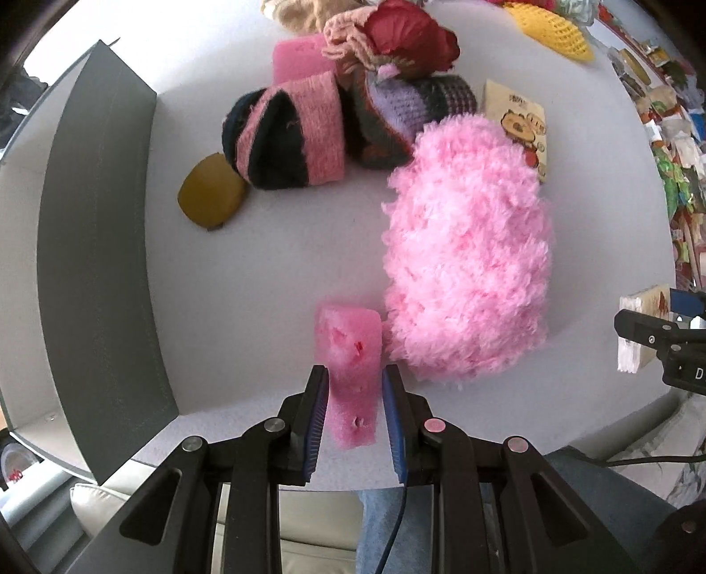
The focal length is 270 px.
the spot at (221, 273) further from lens than the spot at (511, 459) Yes
I want to know how far the spot at (269, 366) is from the camera. Give it in cm. Number only. 16.0
how far between the spot at (269, 366) and the spot at (263, 254)
Give it in cm. Number only. 6.9
Next: depth of the spot at (227, 300) minus depth of the spot at (420, 462). Give it in cm. Number only. 9.5
